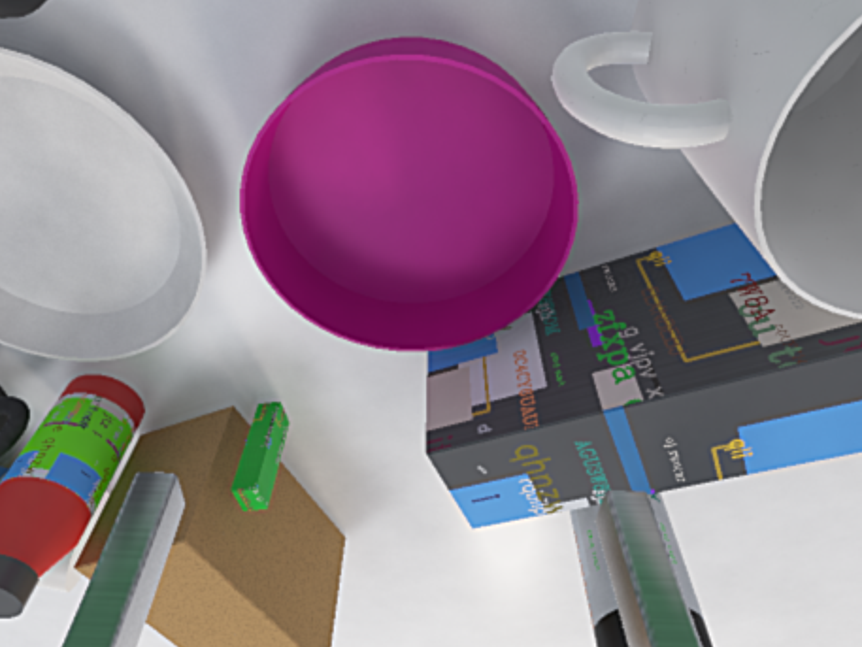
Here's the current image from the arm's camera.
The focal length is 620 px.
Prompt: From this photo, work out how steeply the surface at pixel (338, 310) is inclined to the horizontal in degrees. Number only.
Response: 85

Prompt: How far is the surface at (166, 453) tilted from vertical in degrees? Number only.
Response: 0

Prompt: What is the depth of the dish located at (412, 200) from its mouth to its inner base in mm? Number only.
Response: 30

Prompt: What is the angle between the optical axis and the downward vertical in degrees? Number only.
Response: 39

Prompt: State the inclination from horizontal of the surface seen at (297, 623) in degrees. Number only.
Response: 90

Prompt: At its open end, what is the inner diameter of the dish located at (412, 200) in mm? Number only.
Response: 125

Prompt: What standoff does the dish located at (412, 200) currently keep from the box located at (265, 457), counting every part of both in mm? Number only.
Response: 91

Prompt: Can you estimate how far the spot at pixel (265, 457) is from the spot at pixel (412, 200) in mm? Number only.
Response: 155

